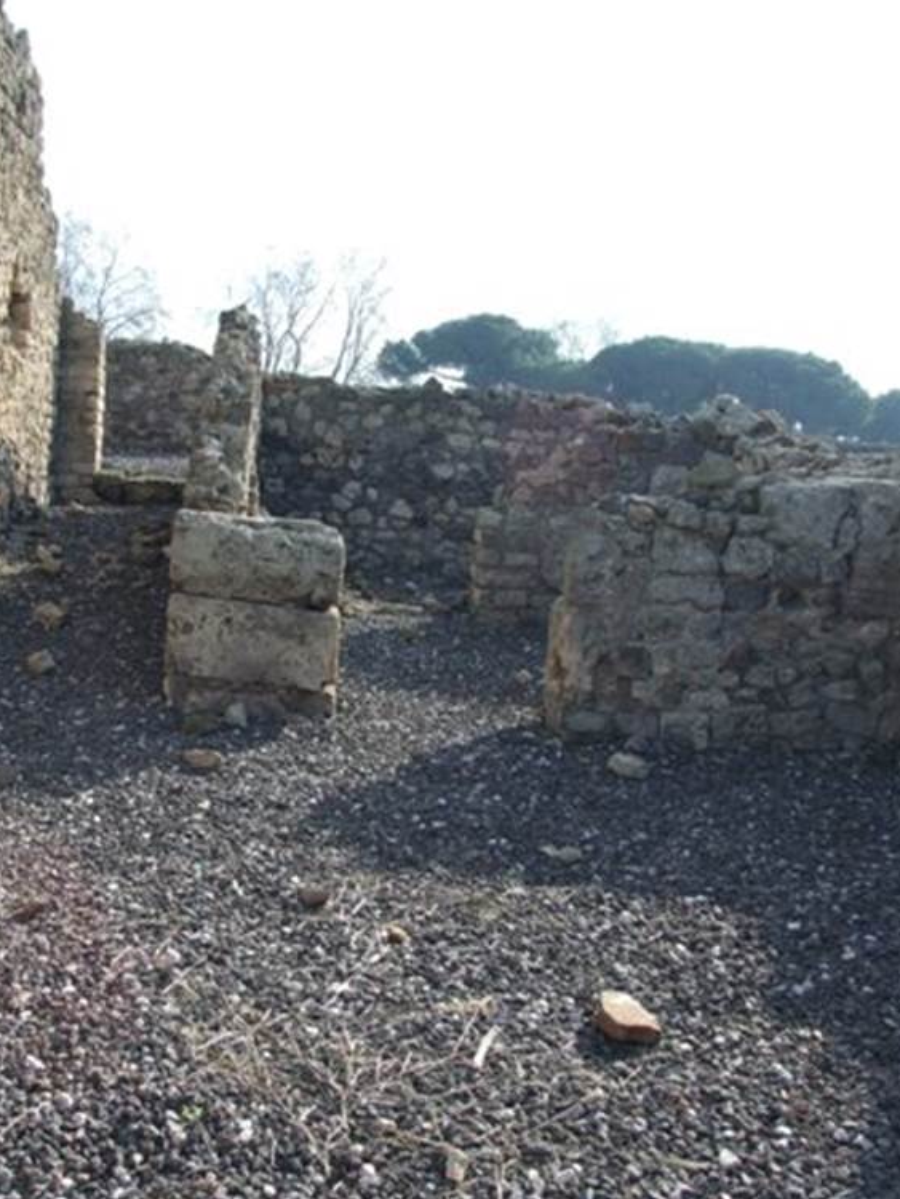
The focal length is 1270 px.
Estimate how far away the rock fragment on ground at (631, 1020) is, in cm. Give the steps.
Edge pixels: (593, 1018), (658, 1018)
Actual size ≈ 18.1 cm
Size in the image = 658 - 593 = 65 px
Depth = focal length × actual size / size in the image = 1270 × 18.1 / 65 = 353.6 cm
